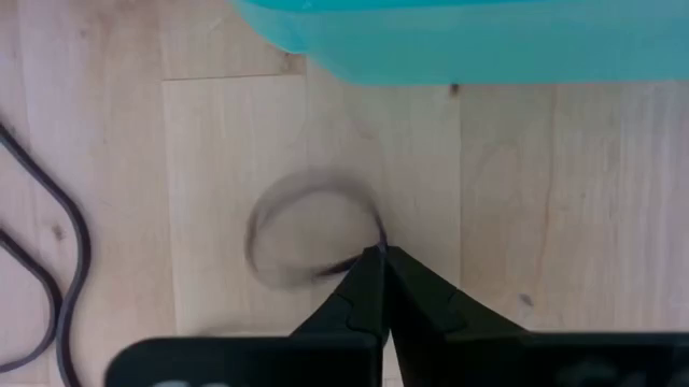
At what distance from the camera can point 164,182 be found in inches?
4.17

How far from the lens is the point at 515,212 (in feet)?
0.322

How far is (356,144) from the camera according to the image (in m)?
0.100

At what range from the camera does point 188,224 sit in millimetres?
106

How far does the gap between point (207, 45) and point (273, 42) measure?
0.065ft

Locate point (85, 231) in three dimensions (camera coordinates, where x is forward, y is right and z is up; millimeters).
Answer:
(109, -83, -11)

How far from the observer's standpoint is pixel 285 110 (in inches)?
3.97

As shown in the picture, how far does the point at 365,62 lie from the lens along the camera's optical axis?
0.322ft

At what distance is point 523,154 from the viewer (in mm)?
97

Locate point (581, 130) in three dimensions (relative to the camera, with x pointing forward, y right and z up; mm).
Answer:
(95, 64, 18)

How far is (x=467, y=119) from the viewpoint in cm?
9.7

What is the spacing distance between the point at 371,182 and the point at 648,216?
0.253 ft

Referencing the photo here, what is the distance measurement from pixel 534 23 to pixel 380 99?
0.046m

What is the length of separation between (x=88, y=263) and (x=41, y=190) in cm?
2.7
